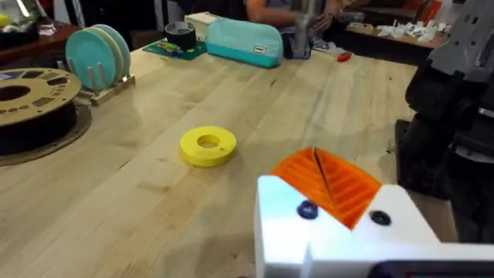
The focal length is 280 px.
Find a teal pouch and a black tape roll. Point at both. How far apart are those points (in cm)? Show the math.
Teal pouch: pixel (245, 42), depth ≈ 76.4 cm
Black tape roll: pixel (179, 30), depth ≈ 81.3 cm
Offset in the image plane ≈ 19.8 cm
Depth offset = 81.3 - 76.4 = 4.9 cm
Total distance = sqrt(offset in the image plane^2 + depth offset^2) = sqrt(19.8^2 + 4.9^2) = 20.4 cm
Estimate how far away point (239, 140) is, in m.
0.485
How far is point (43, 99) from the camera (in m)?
0.430
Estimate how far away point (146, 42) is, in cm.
241.1
